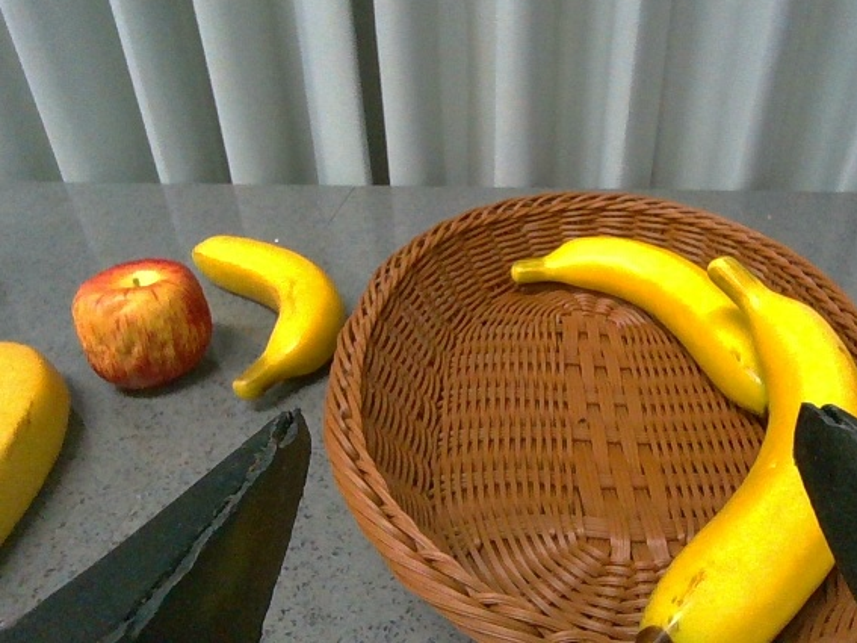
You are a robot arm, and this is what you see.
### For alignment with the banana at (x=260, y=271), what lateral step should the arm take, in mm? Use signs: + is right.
-159

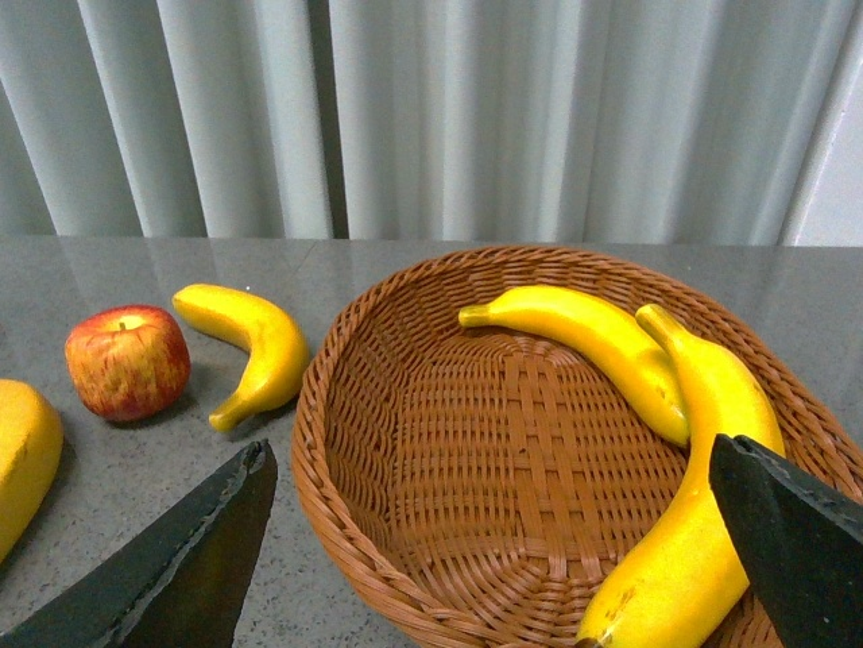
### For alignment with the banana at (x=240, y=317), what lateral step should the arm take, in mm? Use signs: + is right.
-150

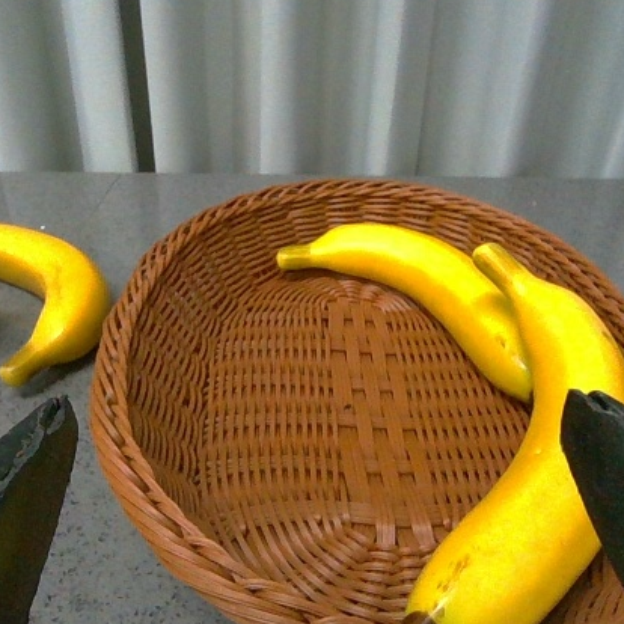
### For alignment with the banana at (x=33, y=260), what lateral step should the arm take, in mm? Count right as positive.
-153

